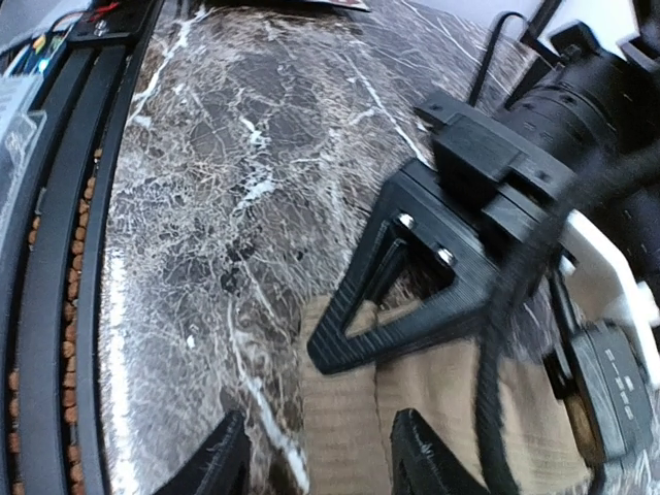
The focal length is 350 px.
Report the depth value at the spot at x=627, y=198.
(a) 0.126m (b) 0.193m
a
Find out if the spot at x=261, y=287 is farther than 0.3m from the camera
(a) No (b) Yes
a
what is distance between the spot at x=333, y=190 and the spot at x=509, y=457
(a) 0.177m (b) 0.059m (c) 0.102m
a
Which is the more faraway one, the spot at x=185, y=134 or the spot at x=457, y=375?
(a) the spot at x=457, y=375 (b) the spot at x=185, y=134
b
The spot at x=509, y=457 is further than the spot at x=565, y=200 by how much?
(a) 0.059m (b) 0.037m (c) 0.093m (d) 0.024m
a
